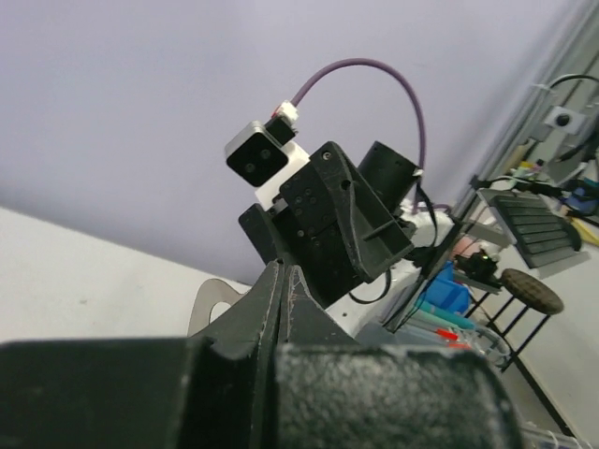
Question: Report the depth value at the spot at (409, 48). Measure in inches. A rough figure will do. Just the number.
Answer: 26

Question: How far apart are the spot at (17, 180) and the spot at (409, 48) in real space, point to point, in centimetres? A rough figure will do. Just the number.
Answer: 83

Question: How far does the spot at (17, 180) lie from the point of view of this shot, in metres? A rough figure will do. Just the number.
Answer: 0.77

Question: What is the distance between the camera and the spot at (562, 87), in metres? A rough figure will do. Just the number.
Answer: 0.65

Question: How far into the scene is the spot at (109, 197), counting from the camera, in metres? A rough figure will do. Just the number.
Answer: 0.79

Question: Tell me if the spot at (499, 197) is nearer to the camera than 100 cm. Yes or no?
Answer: Yes

